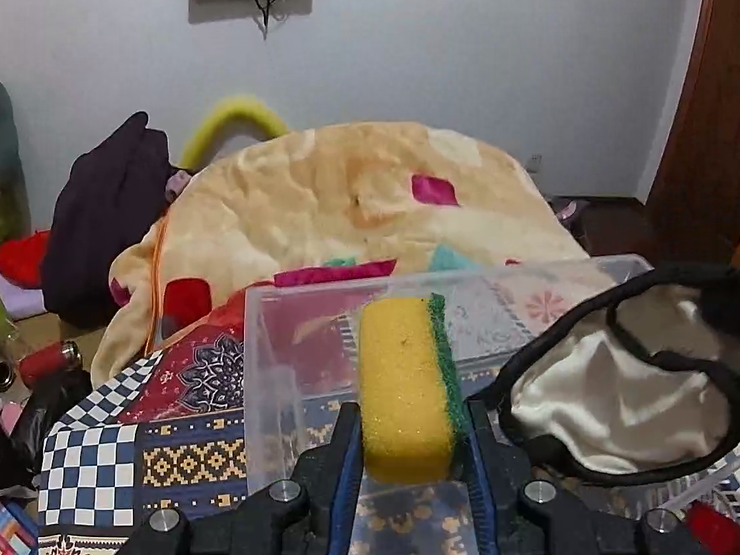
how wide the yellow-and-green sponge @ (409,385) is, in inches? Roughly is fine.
1
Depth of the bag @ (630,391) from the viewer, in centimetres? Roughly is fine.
15
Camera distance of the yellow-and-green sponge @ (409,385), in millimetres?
115
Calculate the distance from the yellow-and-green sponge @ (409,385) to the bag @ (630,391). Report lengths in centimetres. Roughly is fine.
10
